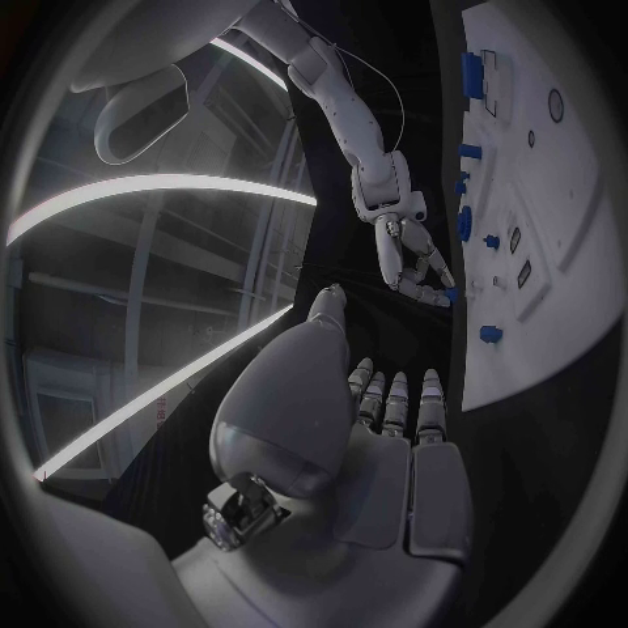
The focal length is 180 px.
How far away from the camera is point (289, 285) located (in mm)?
2694

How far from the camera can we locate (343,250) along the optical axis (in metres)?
1.36

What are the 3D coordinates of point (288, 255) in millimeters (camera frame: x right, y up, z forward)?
(-421, 708, 2593)

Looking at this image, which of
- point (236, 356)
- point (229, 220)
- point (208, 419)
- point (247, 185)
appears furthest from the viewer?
point (229, 220)

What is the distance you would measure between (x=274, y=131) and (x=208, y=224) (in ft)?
5.53

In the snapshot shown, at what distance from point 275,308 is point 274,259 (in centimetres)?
56.3

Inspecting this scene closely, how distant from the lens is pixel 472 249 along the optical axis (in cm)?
24.1

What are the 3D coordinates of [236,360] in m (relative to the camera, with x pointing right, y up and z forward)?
(-0.537, -0.241, 1.112)

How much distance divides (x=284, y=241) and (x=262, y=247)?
337mm

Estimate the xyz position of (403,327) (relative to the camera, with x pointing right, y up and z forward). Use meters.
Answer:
(0.491, -0.056, 0.949)

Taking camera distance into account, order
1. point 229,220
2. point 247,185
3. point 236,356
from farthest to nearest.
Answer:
point 229,220, point 247,185, point 236,356

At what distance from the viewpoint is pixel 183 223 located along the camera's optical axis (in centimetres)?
167.8

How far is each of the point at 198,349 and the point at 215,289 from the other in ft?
2.46

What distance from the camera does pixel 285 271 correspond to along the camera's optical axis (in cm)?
260.7

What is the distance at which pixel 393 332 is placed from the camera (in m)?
0.96

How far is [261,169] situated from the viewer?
2323 mm

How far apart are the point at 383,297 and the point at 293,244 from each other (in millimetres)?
1871

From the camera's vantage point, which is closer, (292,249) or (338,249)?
(338,249)

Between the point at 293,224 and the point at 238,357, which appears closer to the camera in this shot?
the point at 238,357

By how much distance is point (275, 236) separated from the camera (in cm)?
244.0

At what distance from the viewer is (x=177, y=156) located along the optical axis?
1.39 m

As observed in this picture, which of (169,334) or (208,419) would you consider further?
(169,334)

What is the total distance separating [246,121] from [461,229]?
304.1 centimetres
